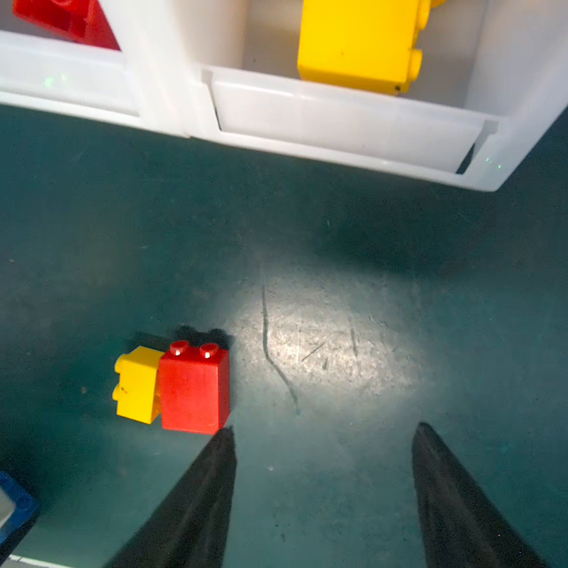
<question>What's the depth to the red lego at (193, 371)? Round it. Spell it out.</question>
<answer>sixteen centimetres</answer>
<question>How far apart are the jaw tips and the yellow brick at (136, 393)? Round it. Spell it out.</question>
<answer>twelve centimetres</answer>
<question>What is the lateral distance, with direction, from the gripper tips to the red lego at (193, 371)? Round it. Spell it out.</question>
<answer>six centimetres to the left</answer>
